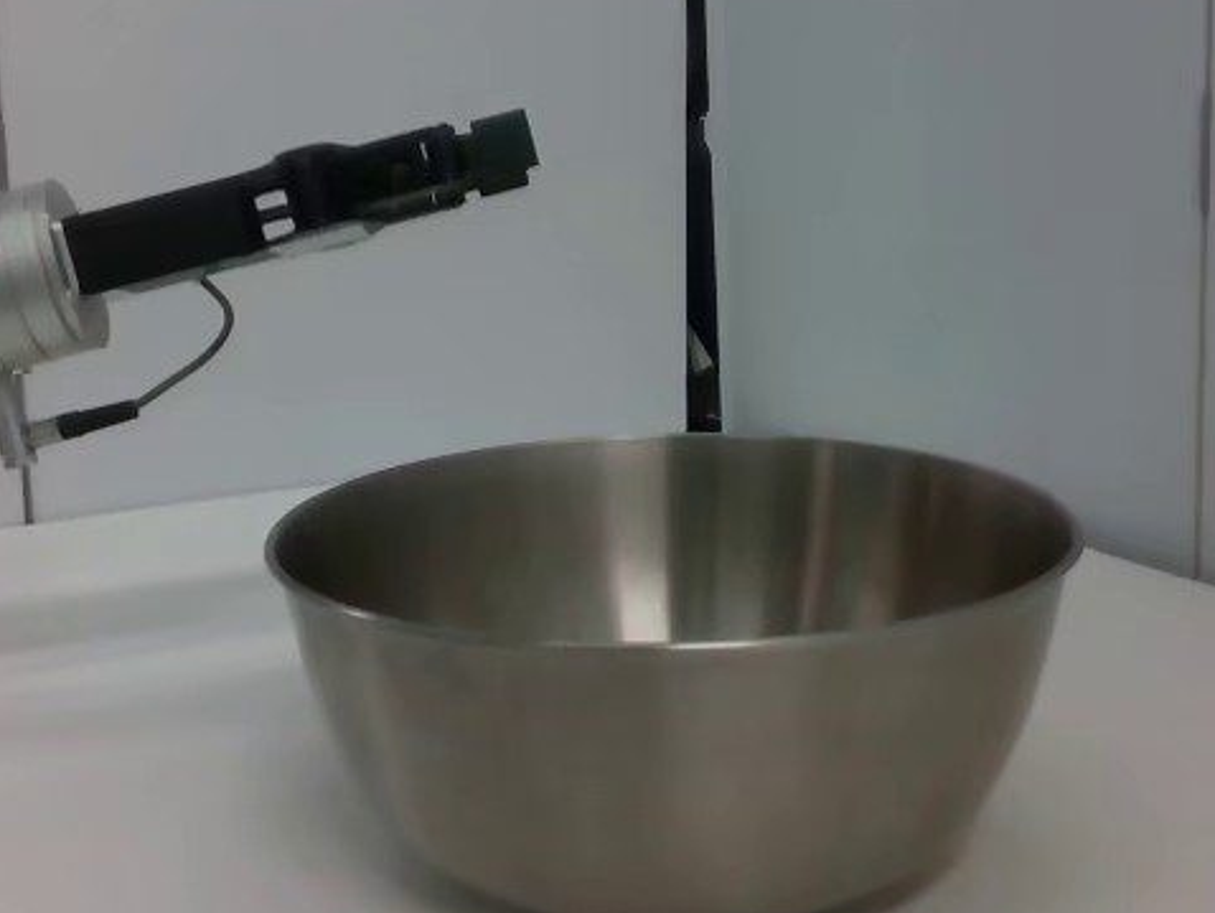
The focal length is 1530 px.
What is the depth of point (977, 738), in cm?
36.4
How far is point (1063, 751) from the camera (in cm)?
49.2
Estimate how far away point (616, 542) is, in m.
0.529
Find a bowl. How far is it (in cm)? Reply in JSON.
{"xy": [687, 682], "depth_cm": 32.7}
